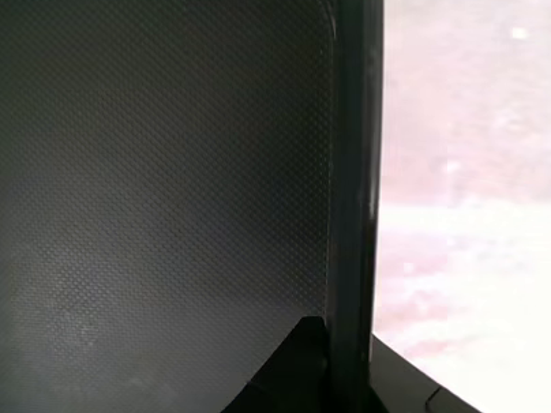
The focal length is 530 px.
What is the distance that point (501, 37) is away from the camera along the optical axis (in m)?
0.300

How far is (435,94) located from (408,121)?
0.070 feet

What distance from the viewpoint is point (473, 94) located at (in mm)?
304

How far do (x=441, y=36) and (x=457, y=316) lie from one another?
163mm

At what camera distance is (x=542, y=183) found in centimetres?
29.8

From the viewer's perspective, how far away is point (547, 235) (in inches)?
11.74

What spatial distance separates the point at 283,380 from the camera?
74 mm

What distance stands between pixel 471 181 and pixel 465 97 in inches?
1.91

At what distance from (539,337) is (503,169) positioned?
0.329 feet

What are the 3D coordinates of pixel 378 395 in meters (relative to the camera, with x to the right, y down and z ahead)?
(0.014, 0.026, 0.069)

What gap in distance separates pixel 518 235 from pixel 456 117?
0.077 meters

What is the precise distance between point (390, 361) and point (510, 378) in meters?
0.265

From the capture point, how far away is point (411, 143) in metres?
0.312

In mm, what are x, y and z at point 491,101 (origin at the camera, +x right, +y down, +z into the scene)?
(123, -59, 303)

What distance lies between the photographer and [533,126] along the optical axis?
0.299m

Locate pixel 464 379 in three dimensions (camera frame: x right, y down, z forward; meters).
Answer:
(0.114, 0.104, 0.308)

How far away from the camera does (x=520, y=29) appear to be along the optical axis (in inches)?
11.73

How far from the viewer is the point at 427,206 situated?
31.0cm
